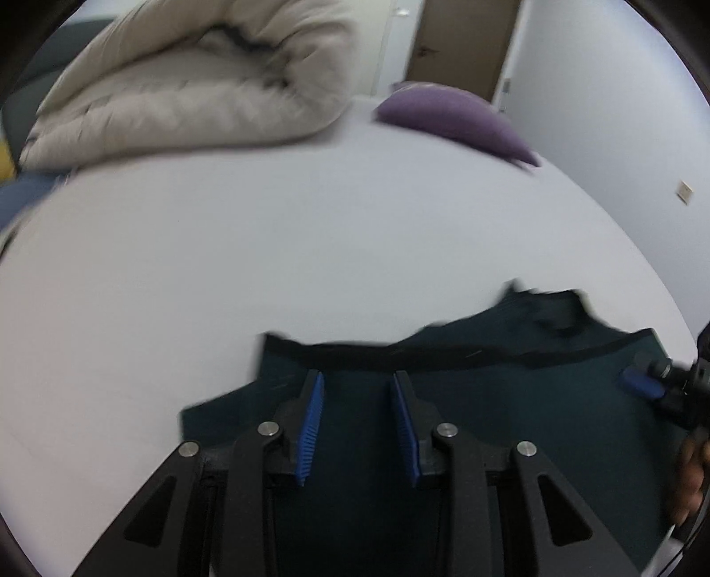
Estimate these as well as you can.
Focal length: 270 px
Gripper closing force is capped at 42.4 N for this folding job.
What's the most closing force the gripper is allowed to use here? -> 42.4 N
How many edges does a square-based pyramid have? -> Eight edges
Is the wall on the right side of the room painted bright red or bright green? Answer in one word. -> White
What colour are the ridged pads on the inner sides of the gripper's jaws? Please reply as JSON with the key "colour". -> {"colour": "blue"}
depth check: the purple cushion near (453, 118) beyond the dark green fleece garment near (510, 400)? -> yes
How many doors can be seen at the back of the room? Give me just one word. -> One
